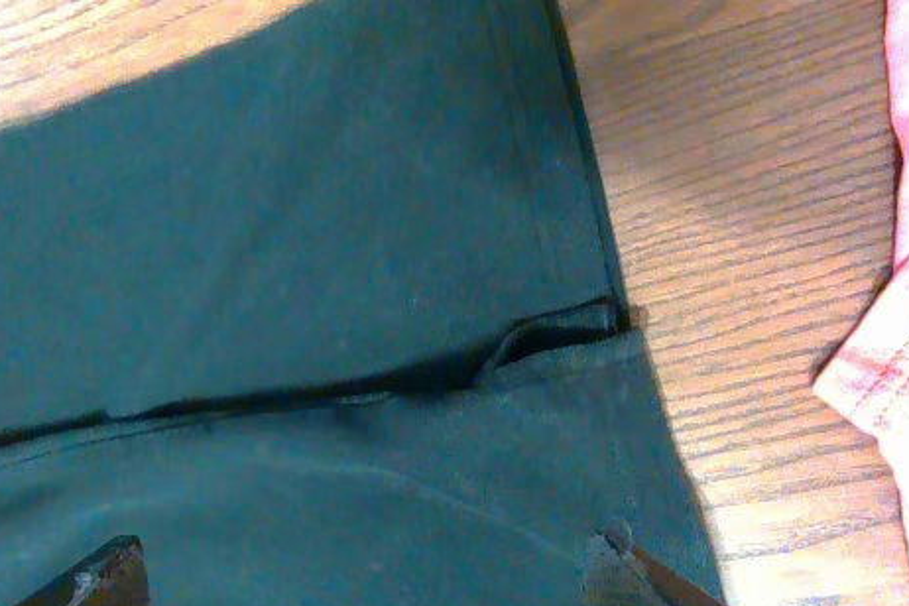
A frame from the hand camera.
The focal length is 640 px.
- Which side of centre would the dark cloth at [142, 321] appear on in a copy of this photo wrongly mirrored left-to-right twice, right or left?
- Left
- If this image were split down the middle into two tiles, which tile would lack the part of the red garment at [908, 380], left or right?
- Left
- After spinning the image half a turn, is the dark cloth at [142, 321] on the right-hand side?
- Yes
